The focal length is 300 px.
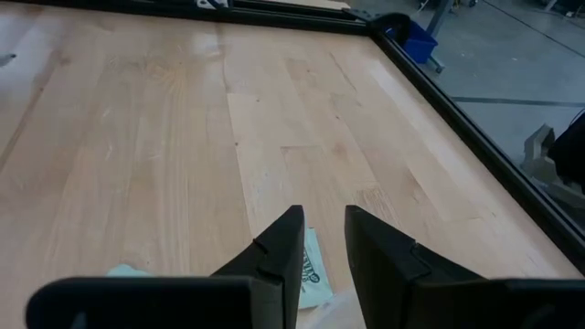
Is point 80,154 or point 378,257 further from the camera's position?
point 80,154

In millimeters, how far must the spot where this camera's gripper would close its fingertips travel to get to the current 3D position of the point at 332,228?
158

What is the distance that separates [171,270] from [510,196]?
36.8 cm

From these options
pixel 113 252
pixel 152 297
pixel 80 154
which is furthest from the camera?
pixel 80 154

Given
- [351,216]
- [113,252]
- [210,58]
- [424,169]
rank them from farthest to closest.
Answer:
[210,58] → [424,169] → [113,252] → [351,216]

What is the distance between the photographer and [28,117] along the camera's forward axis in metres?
0.279

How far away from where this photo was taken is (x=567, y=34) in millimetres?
4660

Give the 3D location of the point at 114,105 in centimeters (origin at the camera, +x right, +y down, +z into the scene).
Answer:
(-19.3, -6.5, 31.3)

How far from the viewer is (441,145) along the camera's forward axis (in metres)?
0.386

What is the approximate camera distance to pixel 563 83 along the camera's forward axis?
3.153 meters

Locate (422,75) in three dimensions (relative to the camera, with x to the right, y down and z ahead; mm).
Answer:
(209, -149, 483)

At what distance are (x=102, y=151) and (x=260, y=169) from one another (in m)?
0.145

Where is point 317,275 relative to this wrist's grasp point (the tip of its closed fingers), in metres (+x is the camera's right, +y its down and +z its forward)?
(0.006, 0.065, 0.115)

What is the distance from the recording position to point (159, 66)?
38.1cm

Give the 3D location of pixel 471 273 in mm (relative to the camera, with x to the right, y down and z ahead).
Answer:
(36, 22, 61)

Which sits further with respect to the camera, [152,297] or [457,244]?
[457,244]

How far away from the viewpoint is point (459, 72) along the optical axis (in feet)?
9.205

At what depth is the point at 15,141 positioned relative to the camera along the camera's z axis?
25.7 cm

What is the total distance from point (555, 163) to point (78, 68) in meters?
2.175

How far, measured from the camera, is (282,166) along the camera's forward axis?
0.301 m

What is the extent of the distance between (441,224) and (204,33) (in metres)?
0.436

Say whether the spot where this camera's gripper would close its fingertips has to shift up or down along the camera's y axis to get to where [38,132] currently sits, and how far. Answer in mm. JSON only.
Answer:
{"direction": "up", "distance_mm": 50}

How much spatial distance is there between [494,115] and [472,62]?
103.4 cm

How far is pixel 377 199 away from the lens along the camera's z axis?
0.970 ft

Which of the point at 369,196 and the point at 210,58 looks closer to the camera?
the point at 369,196

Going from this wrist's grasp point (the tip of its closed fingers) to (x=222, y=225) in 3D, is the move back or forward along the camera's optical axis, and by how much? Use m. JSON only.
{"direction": "forward", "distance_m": 0.132}

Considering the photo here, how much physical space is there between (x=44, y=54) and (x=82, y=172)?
0.211m
